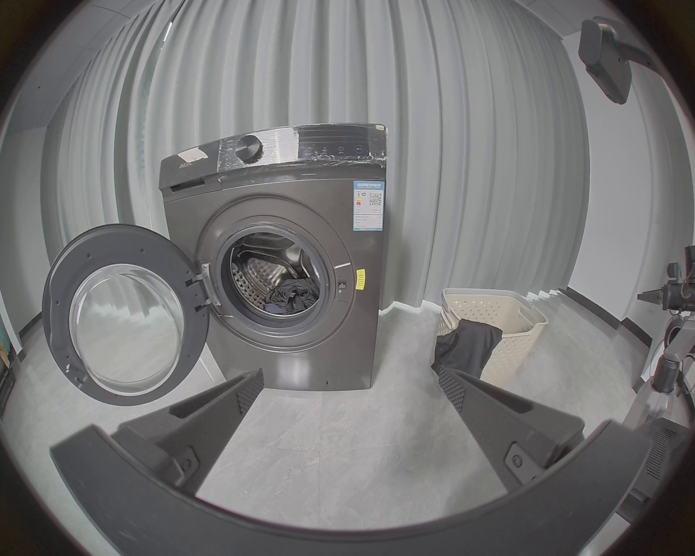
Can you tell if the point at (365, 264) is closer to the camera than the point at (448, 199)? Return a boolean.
True
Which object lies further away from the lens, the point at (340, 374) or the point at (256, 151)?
The point at (340, 374).
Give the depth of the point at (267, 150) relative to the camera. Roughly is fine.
34 cm.
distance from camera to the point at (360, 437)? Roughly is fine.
50 cm.
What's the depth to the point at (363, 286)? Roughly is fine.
48 cm.
